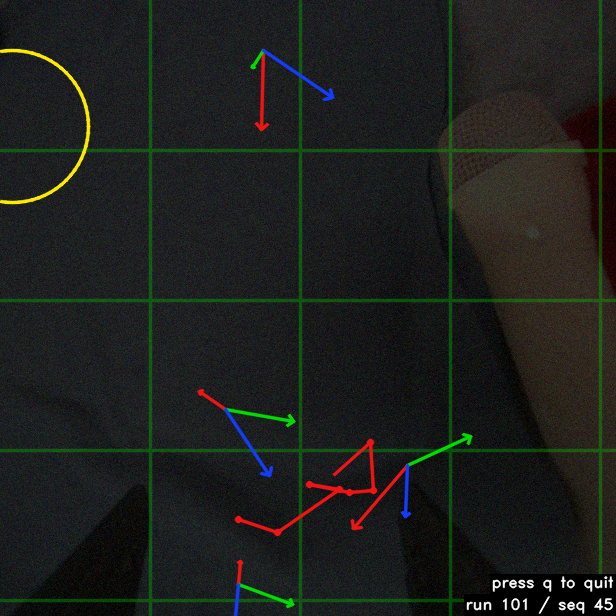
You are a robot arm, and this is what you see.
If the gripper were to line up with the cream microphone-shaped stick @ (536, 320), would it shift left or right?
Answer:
right
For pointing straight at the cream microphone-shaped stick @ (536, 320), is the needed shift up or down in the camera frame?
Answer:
up
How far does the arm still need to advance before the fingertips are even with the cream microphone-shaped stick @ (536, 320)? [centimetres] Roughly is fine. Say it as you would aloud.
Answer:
four centimetres
